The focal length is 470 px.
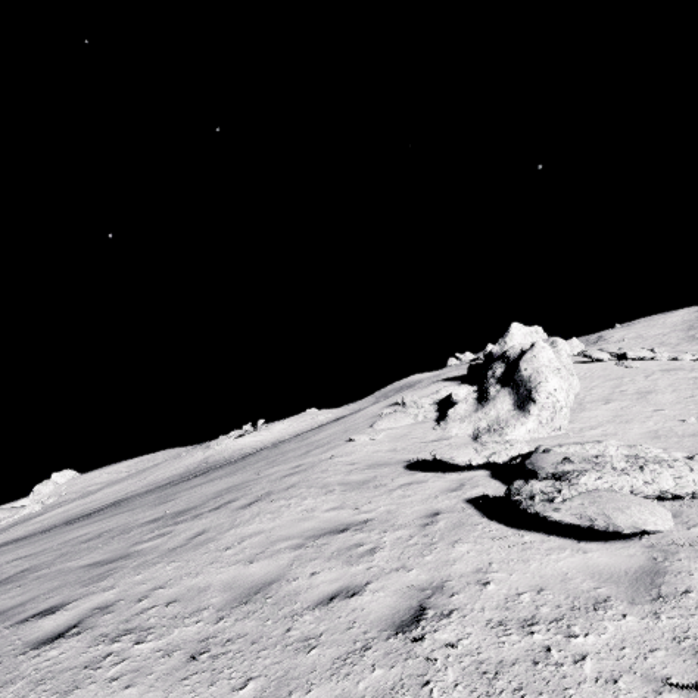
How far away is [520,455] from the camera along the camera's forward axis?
9000 mm

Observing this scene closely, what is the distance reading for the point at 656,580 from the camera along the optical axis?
4.15 metres

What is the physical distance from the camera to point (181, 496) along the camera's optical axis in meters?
13.0

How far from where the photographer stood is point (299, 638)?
14.0ft

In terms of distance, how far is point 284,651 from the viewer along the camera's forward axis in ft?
13.5

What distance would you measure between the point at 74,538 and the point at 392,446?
7.87 meters

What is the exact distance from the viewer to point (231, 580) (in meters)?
5.90

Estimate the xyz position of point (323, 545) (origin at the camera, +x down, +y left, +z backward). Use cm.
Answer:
(272, 32, -644)

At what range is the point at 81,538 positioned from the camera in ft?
37.0

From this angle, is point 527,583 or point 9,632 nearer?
point 527,583

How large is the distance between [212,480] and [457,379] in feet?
39.8

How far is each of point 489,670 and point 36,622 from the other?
5.72 meters

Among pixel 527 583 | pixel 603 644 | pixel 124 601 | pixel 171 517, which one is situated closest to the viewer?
pixel 603 644

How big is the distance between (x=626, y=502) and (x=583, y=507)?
46 cm

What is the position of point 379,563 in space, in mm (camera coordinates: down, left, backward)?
(2592, -385, -5575)

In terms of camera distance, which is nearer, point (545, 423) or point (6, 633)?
point (6, 633)

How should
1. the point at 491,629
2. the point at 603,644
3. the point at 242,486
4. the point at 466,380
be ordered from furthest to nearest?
the point at 466,380, the point at 242,486, the point at 491,629, the point at 603,644

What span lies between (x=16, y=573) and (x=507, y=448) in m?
9.81

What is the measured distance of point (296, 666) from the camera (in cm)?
384

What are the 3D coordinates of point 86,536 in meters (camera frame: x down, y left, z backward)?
(4.37, 5.98, -11.30)

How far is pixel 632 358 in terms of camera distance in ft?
68.6

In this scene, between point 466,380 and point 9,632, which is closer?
point 9,632

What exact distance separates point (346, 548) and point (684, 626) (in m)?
3.85
